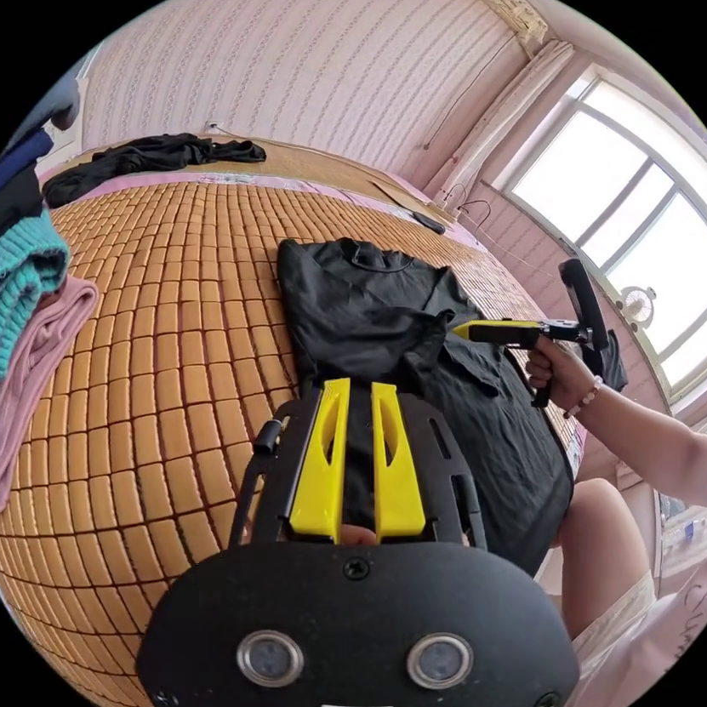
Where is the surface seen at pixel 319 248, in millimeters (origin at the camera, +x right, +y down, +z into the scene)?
(-58, -175, 381)

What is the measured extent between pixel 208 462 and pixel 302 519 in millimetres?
133

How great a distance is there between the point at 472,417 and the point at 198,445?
0.308 metres

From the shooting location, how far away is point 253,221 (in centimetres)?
38.2

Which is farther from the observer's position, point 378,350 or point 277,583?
point 378,350

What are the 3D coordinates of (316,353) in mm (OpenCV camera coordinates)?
(-38, 0, 247)

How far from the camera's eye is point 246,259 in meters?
0.306

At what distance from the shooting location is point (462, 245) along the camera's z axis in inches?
36.43

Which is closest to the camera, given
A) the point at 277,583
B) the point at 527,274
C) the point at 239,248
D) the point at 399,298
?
the point at 277,583

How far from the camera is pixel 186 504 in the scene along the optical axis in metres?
0.121

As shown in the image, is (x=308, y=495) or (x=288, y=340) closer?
(x=308, y=495)

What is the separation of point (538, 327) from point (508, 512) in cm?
23.0

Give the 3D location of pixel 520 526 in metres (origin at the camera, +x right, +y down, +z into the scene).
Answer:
(0.209, 0.211, 0.202)

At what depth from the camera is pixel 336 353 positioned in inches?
10.19

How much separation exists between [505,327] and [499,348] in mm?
198

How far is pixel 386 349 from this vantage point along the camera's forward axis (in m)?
0.297

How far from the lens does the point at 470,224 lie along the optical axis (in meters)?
1.717

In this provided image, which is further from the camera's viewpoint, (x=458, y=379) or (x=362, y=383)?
(x=458, y=379)

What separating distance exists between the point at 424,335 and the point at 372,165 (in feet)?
5.935

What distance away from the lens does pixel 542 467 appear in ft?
0.926

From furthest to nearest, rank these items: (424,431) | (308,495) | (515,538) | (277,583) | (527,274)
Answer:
1. (527,274)
2. (515,538)
3. (424,431)
4. (308,495)
5. (277,583)

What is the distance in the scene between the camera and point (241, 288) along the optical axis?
0.271m

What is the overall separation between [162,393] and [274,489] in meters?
0.165
